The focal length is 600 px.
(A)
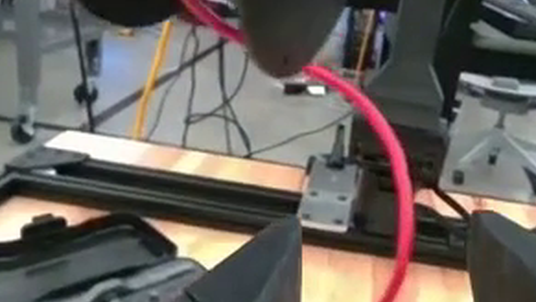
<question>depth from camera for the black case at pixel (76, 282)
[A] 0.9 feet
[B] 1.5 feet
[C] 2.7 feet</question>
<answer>[B] 1.5 feet</answer>
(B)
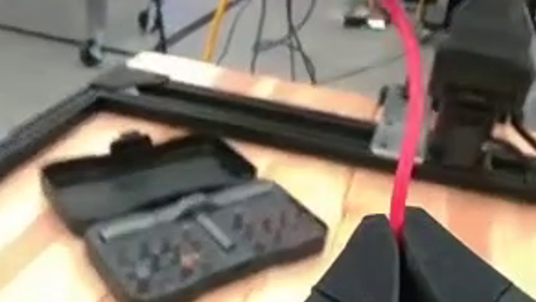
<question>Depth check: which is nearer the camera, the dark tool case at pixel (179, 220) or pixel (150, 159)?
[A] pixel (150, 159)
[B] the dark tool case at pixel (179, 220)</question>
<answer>[B] the dark tool case at pixel (179, 220)</answer>
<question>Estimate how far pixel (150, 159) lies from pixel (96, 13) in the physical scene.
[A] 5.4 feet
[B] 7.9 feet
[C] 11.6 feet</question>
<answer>[B] 7.9 feet</answer>
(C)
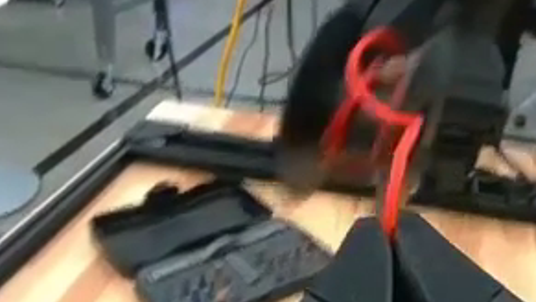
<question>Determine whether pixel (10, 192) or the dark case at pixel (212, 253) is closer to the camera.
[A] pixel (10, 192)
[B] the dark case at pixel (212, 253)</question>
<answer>[B] the dark case at pixel (212, 253)</answer>
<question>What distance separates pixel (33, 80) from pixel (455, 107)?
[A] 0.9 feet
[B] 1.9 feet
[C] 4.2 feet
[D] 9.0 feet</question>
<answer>[D] 9.0 feet</answer>
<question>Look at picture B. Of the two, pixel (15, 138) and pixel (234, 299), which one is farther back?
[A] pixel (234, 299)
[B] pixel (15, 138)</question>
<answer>[B] pixel (15, 138)</answer>
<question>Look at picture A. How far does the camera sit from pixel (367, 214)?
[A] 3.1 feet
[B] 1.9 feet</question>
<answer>[B] 1.9 feet</answer>
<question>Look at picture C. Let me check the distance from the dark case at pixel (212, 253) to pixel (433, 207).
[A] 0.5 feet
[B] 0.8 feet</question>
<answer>[B] 0.8 feet</answer>
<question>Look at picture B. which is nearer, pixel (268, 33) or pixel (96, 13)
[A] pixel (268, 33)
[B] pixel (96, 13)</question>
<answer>[B] pixel (96, 13)</answer>
